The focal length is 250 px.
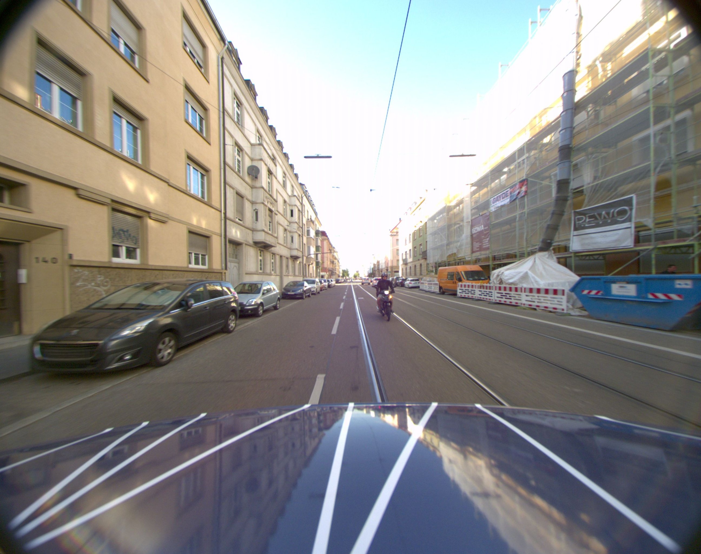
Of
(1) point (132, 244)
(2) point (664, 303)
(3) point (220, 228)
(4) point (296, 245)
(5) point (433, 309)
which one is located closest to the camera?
(2) point (664, 303)

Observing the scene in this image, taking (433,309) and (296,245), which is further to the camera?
(296,245)

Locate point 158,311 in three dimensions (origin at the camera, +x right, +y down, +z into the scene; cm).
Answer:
(-390, 64, 496)

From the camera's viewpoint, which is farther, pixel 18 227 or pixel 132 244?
pixel 132 244

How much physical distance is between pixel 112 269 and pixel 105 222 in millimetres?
1421

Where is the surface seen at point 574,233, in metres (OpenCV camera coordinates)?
(10.53, -2.18, 11.65)

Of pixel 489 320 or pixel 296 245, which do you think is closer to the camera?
pixel 489 320

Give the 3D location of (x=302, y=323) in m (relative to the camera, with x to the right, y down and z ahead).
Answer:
(-1.90, 1.67, 9.45)

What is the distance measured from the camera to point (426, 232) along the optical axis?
40712 mm

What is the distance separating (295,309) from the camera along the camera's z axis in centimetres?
1363

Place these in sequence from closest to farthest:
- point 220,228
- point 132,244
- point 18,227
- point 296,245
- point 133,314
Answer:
point 133,314, point 18,227, point 132,244, point 220,228, point 296,245

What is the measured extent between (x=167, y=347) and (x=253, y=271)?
14580 millimetres

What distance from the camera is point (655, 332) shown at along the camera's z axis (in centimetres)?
698

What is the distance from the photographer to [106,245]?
24.5 ft

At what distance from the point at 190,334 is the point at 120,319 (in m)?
1.26

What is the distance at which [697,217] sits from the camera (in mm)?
7569

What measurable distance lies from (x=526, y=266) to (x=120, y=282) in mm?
17068

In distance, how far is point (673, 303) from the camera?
6486 millimetres

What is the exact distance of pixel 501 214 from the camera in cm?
1746

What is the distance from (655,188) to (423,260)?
32298 millimetres

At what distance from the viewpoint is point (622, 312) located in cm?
769

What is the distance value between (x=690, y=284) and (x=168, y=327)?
12090 mm

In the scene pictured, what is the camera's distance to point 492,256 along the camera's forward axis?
18.5 meters
